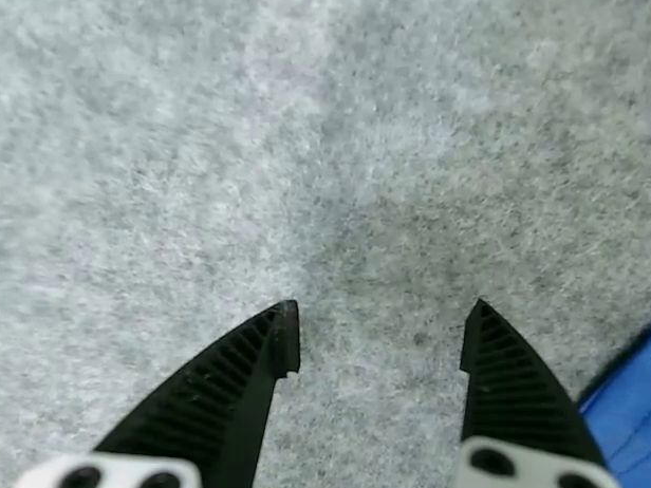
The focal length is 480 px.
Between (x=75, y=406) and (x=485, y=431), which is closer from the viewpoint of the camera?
(x=485, y=431)

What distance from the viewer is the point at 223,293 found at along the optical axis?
13.3 cm

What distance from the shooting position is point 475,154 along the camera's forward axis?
0.408 feet

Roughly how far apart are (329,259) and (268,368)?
0.03m

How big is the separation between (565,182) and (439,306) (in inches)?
1.84

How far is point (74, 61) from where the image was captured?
11.5cm

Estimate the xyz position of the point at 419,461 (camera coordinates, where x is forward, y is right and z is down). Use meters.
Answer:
(0.152, 0.029, 0.068)

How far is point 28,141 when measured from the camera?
0.12 m

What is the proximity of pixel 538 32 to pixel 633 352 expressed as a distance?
0.306 feet

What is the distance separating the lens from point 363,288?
0.13m

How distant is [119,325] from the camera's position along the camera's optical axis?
0.14 meters

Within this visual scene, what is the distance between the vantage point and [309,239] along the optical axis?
0.13 metres

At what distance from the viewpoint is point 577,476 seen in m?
0.07

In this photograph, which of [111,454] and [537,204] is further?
[537,204]

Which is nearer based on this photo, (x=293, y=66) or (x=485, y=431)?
(x=485, y=431)

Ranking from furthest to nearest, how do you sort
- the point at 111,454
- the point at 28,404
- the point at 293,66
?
1. the point at 28,404
2. the point at 293,66
3. the point at 111,454

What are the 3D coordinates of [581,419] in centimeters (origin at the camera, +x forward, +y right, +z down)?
(8.6, 4.5, 3.1)

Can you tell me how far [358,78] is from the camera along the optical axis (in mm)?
117

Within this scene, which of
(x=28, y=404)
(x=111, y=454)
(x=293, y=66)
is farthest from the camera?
(x=28, y=404)

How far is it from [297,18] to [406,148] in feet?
0.13

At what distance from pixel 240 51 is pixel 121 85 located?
1.21 inches

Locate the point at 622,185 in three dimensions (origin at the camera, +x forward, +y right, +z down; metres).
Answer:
(0.128, 0.078, -0.015)

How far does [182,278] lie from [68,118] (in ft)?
0.16
